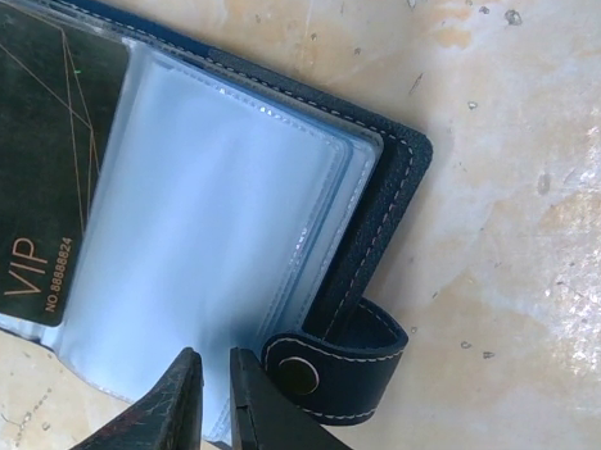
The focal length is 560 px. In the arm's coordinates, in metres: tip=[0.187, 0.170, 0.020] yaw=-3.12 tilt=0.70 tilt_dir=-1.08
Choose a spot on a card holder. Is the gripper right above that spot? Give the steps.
Card holder: pixel (189, 319)
Spot straight below the gripper: (218, 357)
Offset right in the image: about -0.009 m
Offset up in the image: about 0.009 m
Image right, in the arm's axes = (cos(yaw), sin(yaw)) = (cos(-3.12), sin(-3.12)) = (-1.000, -0.022)
Image up, in the arm's axes = (-sin(yaw), cos(yaw)) = (0.022, -1.000)
Move = offset right * image right + offset up * image up = -0.009 * (-1.000, -0.022) + 0.009 * (0.022, -1.000) = (0.009, -0.009) m
Target = tip + move = (0.187, 0.170) + (0.009, -0.009) = (0.196, 0.161) m
Distance to move = sqrt(0.009^2 + (-0.009)^2) = 0.013 m
Lined up (within 0.02 m)? 0.013 < 0.02, so yes
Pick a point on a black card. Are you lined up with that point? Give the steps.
Black card: pixel (7, 73)
Spot straight below the gripper: (218, 357)
Offset right in the image: about -0.051 m
Offset up in the image: about 0.072 m
Image right, in the arm's axes = (cos(yaw), sin(yaw)) = (cos(-3.12), sin(-3.12)) = (-1.000, -0.022)
Image up, in the arm's axes = (-sin(yaw), cos(yaw)) = (0.022, -1.000)
Move = offset right * image right + offset up * image up = -0.051 * (-1.000, -0.022) + 0.072 * (0.022, -1.000) = (0.053, -0.071) m
Target = tip + move = (0.187, 0.170) + (0.053, -0.071) = (0.240, 0.099) m
Distance to move = sqrt(0.053^2 + (-0.071)^2) = 0.089 m
Lined up (within 0.02 m)? 0.089 >= 0.02, so no
